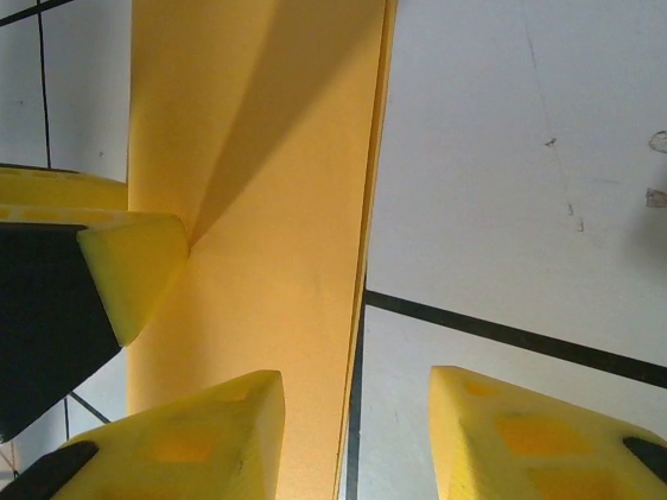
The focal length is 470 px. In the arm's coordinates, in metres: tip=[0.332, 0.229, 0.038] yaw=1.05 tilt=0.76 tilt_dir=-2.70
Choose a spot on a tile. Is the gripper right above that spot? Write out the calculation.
Tile: pixel (87, 31)
Going straight down, the gripper lands at: (421, 355)
Offset right in the image ≈ -0.158 m
Offset up in the image ≈ 0.112 m
Image right, in the arm's axes = (cos(yaw), sin(yaw)) = (cos(1.05), sin(1.05)) = (0.498, 0.867)
Image up, in the arm's axes = (-sin(yaw), cos(yaw)) = (-0.867, 0.498)
Move = offset right × image right + offset up × image up = -0.158 × (0.498, 0.867) + 0.112 × (-0.867, 0.498) = (-0.176, -0.081) m
New position = tip + move = (0.332, 0.229) + (-0.176, -0.081) = (0.156, 0.148) m
Distance to move = √((-0.176)² + (-0.081)²) = 0.194 m
Lined up (within 0.02 m)? 0.194 ≥ 0.02, so no
